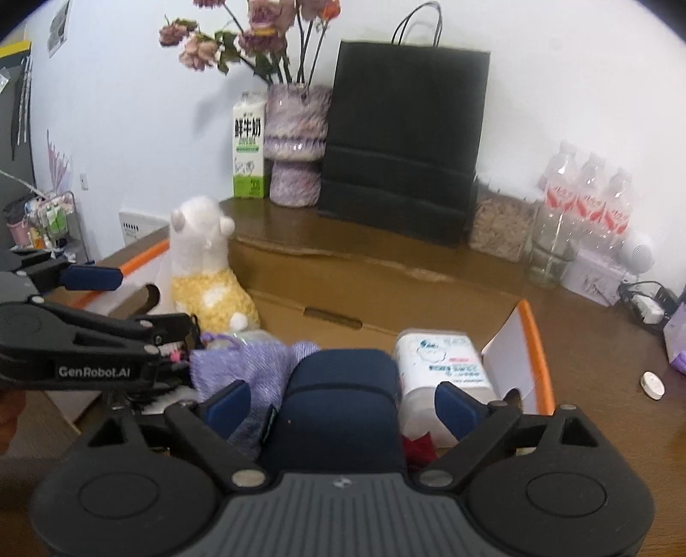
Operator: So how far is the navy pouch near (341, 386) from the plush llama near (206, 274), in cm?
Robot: Close to 14.8cm.
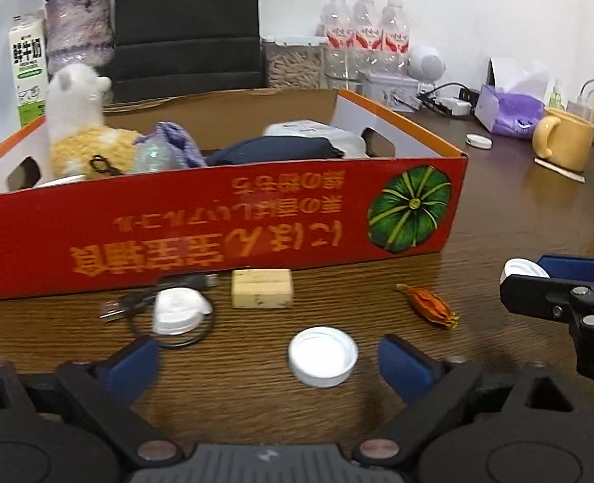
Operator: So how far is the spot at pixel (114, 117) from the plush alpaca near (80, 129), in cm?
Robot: Close to 7.7cm.
